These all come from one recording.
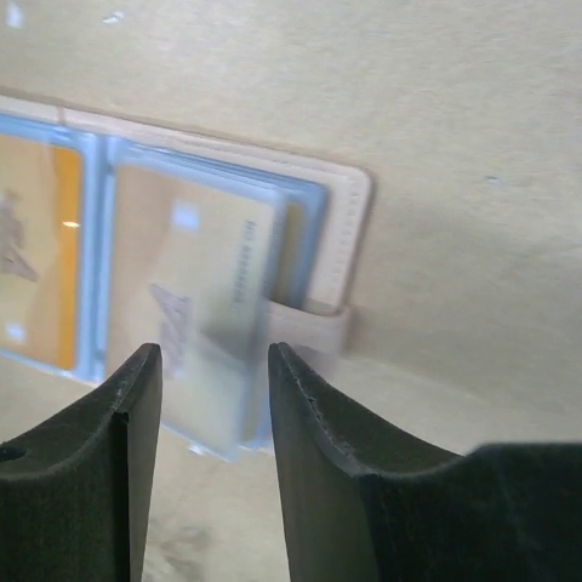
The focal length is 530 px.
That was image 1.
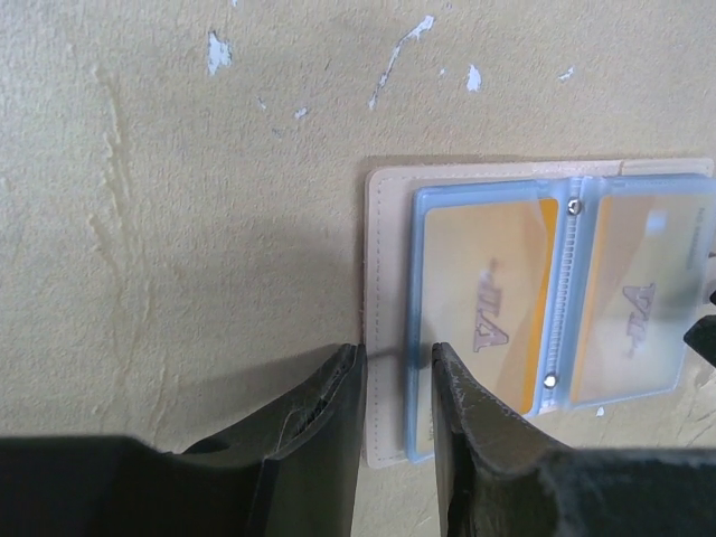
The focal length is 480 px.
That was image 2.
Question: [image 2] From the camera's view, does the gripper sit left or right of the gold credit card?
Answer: Left.

